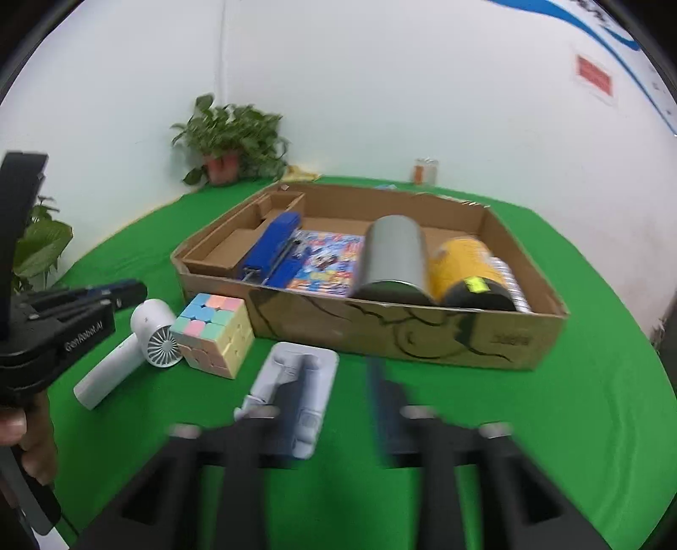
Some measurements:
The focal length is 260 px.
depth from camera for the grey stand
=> 21.9 cm from the camera.
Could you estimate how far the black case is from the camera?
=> I can't find the black case in this picture.
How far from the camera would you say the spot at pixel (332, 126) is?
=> Roughly 82.6 cm from the viewpoint.
